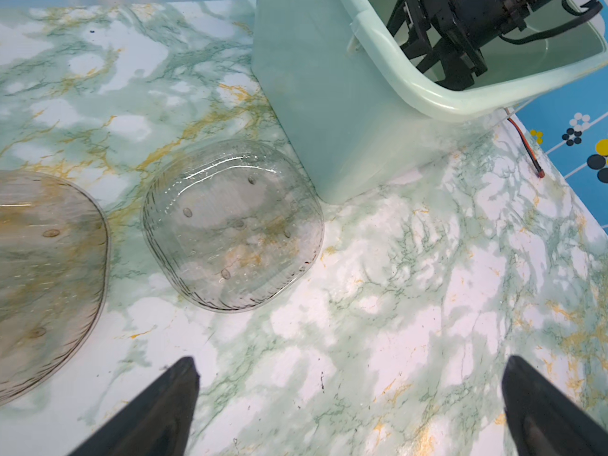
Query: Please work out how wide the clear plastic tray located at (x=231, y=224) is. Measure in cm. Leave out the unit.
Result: 16
